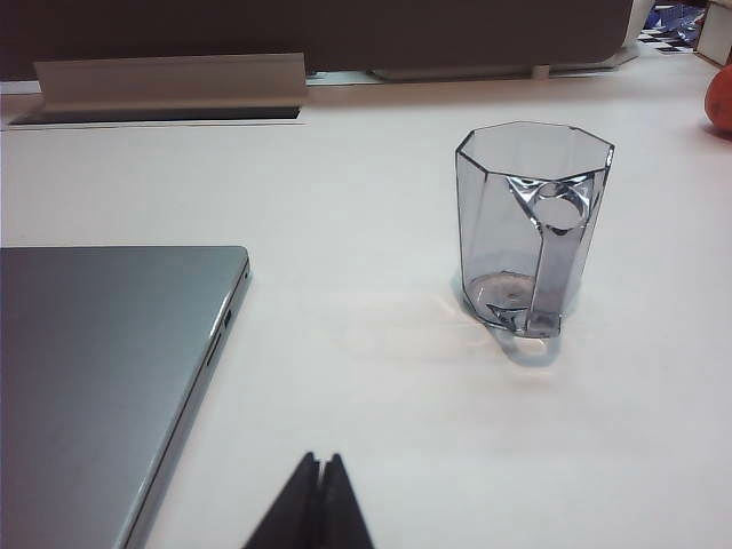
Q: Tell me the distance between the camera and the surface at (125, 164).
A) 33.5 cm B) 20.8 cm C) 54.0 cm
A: C)
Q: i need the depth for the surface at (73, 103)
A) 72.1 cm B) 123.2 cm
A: A)
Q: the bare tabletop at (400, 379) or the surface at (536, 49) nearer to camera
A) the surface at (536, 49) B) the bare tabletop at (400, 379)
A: B)
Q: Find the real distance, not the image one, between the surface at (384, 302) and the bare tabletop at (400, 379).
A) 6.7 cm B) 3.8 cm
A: A)
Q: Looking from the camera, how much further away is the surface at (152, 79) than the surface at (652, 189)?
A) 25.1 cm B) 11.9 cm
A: A)
